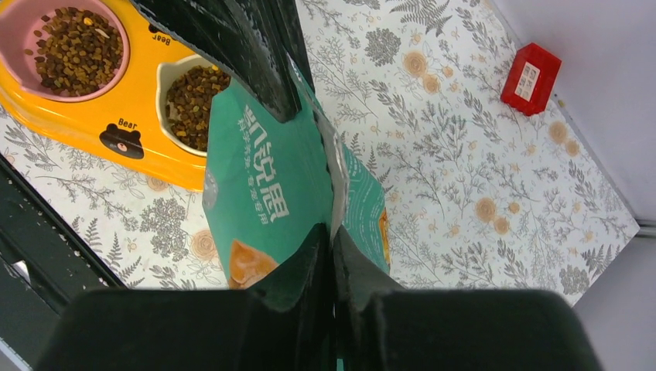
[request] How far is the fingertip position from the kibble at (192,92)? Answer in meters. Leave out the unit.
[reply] 0.341
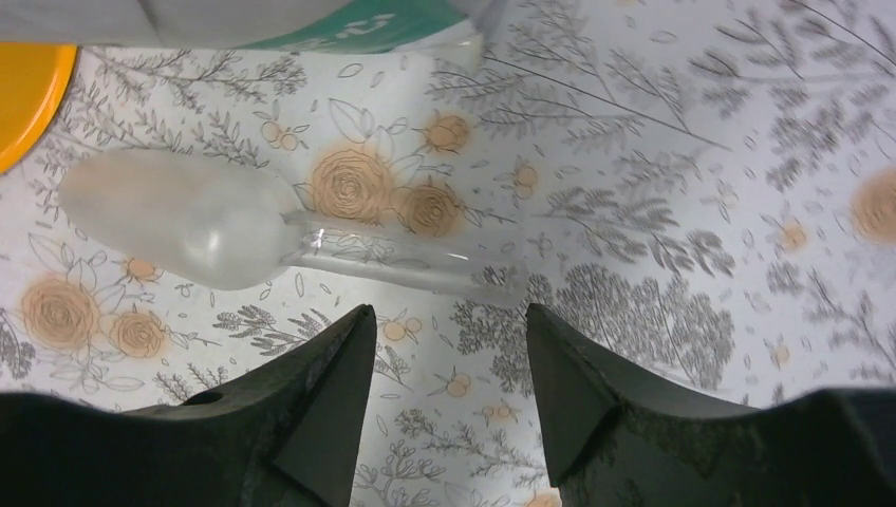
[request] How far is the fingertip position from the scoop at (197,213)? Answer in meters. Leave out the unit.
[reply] 0.160
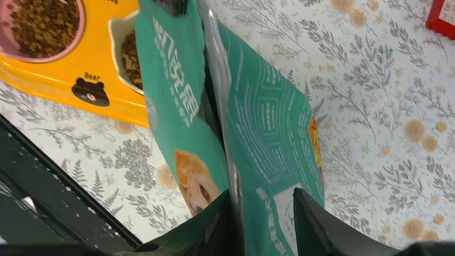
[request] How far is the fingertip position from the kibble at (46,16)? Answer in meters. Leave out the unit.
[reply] 0.445
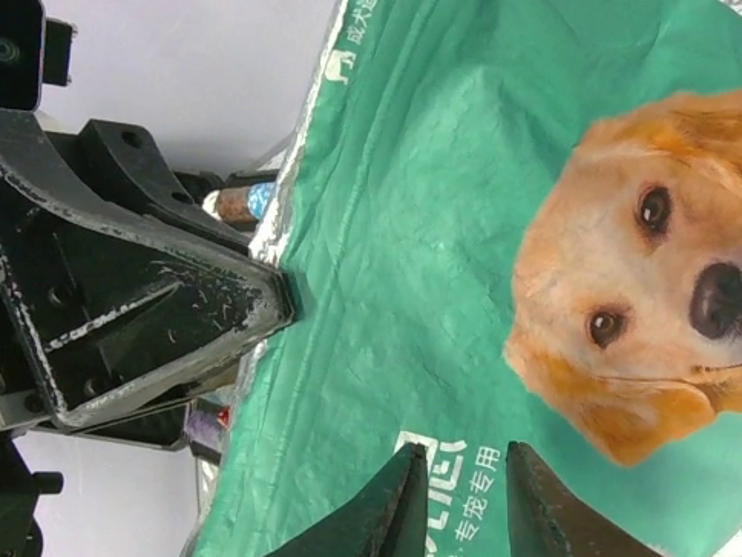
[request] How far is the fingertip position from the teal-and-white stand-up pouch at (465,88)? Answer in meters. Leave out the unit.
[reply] 0.088
